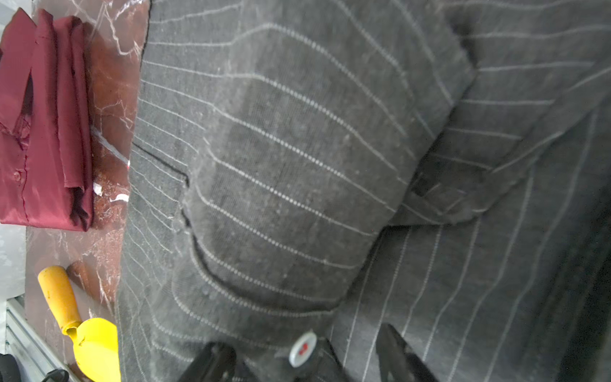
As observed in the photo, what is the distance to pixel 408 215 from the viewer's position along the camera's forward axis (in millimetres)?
109

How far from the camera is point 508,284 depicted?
0.098 metres

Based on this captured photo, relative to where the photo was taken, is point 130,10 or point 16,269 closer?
point 130,10

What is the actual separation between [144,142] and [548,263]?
0.856 ft

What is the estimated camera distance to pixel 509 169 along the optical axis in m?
0.095

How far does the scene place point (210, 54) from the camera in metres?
0.146

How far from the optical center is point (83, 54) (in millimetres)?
287

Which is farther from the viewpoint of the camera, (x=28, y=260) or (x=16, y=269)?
(x=16, y=269)

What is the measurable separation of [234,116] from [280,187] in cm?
2.5

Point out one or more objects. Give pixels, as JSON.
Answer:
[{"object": "sleeve cuff", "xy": [273, 375]}]

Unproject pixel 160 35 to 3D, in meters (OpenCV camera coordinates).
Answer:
(-0.111, -0.111, 0.188)

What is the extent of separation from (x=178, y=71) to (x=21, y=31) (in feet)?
0.978

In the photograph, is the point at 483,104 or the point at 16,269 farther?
the point at 16,269

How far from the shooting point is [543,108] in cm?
9.0

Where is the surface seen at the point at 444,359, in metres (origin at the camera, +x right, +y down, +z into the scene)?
(0.063, 0.072, 0.110)

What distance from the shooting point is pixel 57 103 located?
0.860ft

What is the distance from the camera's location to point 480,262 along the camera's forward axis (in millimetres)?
102

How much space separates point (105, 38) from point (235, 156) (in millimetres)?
314
